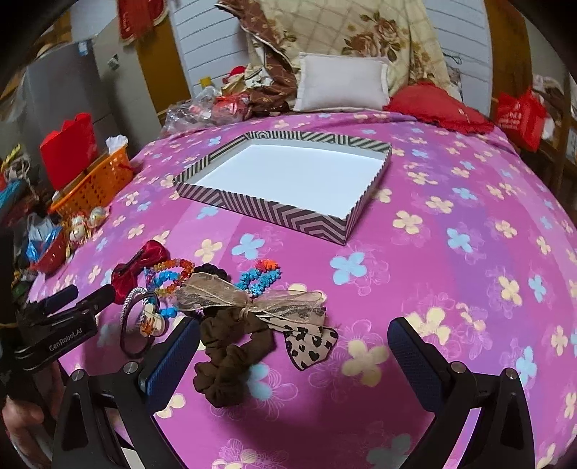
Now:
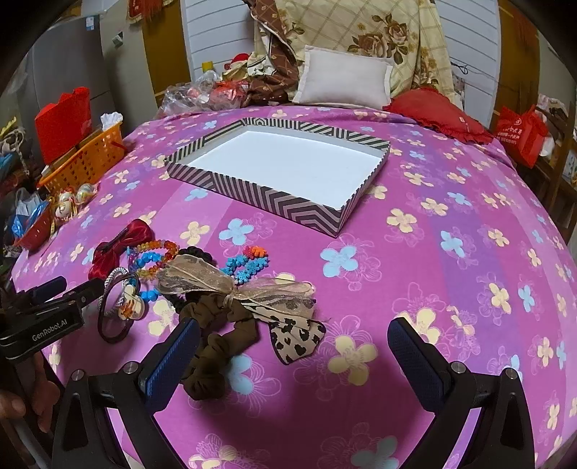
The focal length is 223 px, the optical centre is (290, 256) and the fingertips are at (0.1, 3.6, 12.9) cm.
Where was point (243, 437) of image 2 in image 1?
[263, 440]
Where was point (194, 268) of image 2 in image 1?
[209, 284]
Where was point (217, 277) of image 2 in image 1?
[232, 292]
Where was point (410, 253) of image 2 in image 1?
[418, 253]
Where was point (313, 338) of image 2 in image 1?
[326, 344]
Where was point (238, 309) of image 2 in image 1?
[254, 320]
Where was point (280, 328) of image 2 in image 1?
[294, 336]
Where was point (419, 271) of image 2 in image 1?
[428, 271]
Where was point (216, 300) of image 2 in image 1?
[232, 314]
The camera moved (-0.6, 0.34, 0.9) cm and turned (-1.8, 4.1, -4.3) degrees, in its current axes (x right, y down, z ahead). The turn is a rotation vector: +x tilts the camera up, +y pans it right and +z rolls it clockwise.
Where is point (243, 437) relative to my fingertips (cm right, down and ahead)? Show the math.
In image 1: (263, 440)
Lens distortion: too large to triangulate
Depth: about 11.4 cm
Right of the camera: about -3.3 cm
Down from the camera: about 12.6 cm
Offset = (right, down, depth) - fingertips = (-3.3, 12.6, 11.4) - (0.1, 3.6, 12.9) = (-3.4, 9.0, -1.5) cm
Would closing now pinch that exact spot? no
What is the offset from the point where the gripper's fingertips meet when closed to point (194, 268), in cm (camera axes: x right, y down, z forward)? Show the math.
In image 1: (209, 284)
Lens distortion: small
Without the rotation = (209, 284) rotated by (1.8, -4.1, 4.3) degrees = (189, 271)
Shift in x = 189 - 194 = -5 px, too small to triangulate
Depth: about 15.8 cm
Right of the camera: about -7.3 cm
Down from the camera: about 0.9 cm
Offset = (right, down, depth) - fingertips = (-7.3, 0.9, 15.8) - (0.1, 3.6, 12.9) = (-7.4, -2.7, 2.9) cm
Would closing now pinch that exact spot? no
